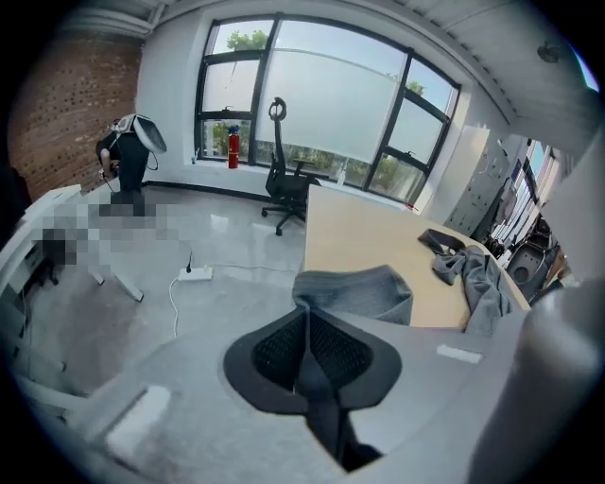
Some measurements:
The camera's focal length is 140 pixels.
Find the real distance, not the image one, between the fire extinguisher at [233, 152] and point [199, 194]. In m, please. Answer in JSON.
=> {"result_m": 0.76}
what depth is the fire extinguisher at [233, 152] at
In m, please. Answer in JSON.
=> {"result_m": 1.43}
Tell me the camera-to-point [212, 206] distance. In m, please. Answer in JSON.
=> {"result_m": 1.49}
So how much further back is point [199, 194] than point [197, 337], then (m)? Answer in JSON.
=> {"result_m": 1.12}
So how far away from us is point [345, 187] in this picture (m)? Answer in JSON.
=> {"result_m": 1.81}
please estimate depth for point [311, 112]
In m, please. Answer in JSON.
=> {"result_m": 1.39}
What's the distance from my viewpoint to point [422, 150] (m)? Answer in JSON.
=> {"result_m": 1.48}
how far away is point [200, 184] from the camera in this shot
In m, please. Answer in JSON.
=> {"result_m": 1.67}
